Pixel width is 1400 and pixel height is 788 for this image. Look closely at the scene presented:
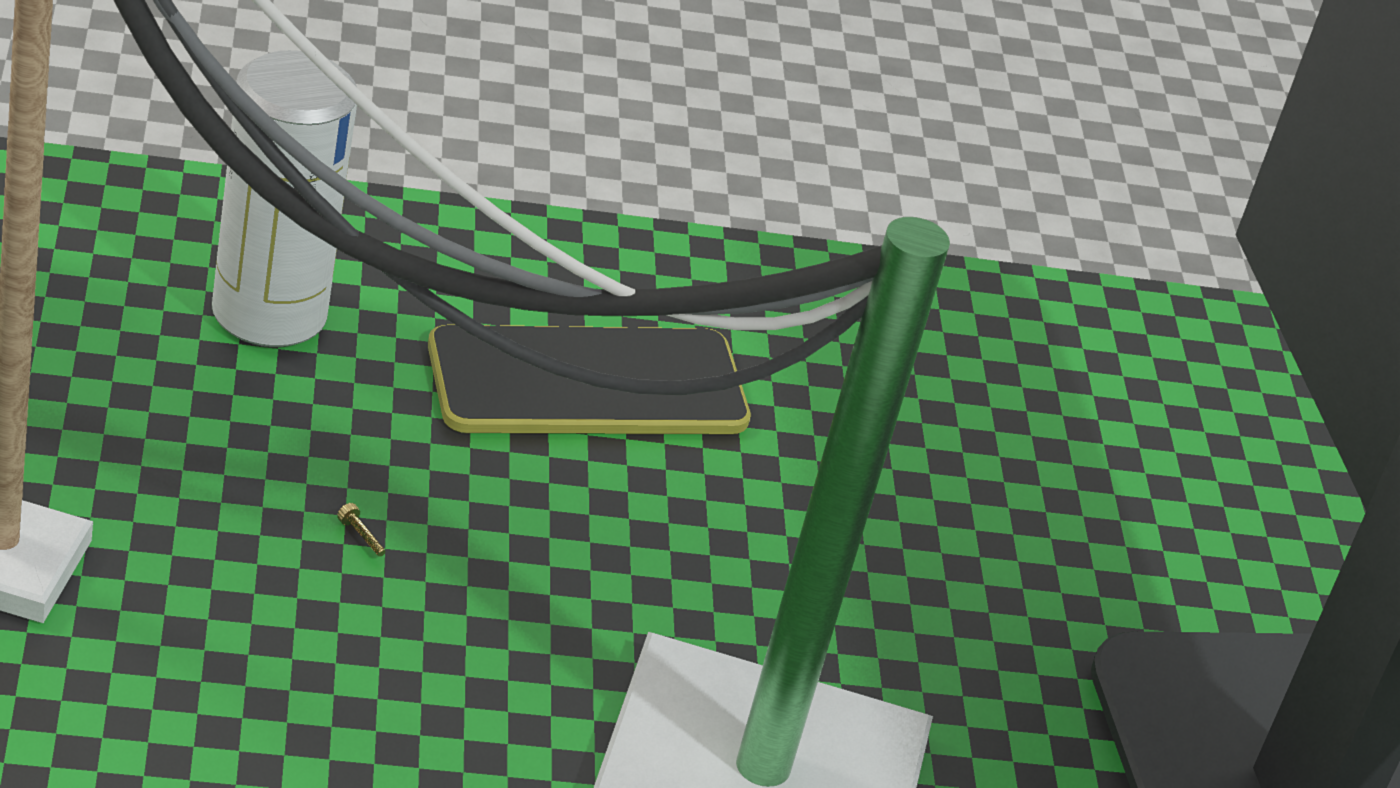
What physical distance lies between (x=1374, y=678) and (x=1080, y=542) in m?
0.233

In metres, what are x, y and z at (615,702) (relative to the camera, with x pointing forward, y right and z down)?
(1.276, -0.035, 0.128)

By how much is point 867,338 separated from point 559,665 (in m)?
0.264

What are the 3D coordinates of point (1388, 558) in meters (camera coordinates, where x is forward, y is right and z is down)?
(1.189, 0.267, 0.064)

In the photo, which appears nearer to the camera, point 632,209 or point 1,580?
point 1,580

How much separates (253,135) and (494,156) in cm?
173.3

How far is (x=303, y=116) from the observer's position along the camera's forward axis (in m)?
1.323

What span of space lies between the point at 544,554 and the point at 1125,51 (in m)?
1.958

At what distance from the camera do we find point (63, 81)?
2797 millimetres

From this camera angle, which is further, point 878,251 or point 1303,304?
point 1303,304

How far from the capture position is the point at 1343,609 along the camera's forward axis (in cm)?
122.5

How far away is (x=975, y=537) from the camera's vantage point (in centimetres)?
139.8

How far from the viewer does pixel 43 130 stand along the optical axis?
112.8cm

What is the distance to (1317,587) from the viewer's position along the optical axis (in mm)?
1416

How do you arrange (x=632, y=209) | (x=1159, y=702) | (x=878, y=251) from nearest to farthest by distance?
(x=878, y=251)
(x=1159, y=702)
(x=632, y=209)

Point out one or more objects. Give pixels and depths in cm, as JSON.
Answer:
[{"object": "can", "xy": [258, 239], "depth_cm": 136.4}, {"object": "phone", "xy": [569, 406], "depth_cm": 140.2}]

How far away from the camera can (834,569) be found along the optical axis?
3.800ft

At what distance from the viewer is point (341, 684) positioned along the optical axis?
1.255 meters
